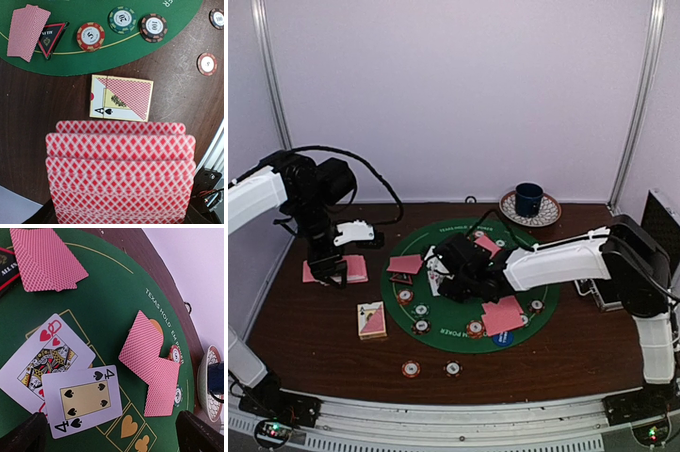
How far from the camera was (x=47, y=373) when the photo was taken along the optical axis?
133mm

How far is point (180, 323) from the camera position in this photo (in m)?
0.334

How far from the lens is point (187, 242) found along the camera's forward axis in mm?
321

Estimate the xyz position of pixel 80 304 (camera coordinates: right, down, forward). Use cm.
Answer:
(-3.5, -4.0, 17.1)

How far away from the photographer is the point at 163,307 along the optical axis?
29.0 cm

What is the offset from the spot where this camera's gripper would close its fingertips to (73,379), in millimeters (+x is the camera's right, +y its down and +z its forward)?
(-38, -15, 55)

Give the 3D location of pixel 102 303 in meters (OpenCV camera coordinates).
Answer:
(-0.011, -0.046, 0.193)

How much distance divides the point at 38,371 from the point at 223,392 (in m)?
0.399

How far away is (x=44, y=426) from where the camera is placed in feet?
0.308

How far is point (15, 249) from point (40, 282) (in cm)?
4.6

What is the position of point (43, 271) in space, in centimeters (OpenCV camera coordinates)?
(-6.7, -6.7, 13.4)

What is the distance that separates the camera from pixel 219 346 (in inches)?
15.88

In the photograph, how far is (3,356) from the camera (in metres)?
0.110

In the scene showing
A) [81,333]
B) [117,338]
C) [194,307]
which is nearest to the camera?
[81,333]

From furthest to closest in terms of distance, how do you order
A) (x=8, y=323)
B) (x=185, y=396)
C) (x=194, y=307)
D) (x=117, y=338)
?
(x=194, y=307) → (x=185, y=396) → (x=117, y=338) → (x=8, y=323)

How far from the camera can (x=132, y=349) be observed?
19.5 centimetres

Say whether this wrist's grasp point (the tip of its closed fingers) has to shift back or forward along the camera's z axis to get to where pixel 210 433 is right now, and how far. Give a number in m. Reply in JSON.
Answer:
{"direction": "back", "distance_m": 0.032}

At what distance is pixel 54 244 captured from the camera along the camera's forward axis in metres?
0.158

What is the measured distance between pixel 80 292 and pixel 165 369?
0.539 feet

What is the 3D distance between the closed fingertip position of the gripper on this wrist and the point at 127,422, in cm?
10.1

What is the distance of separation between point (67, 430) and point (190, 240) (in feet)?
1.496

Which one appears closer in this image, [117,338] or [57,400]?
[57,400]

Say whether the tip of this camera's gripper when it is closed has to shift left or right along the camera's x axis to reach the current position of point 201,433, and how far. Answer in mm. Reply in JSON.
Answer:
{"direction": "right", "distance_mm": 47}

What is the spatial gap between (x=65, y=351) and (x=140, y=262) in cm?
23.2

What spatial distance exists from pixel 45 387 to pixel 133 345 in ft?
0.378

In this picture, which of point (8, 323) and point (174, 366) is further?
point (174, 366)

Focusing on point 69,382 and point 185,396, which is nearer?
point 69,382
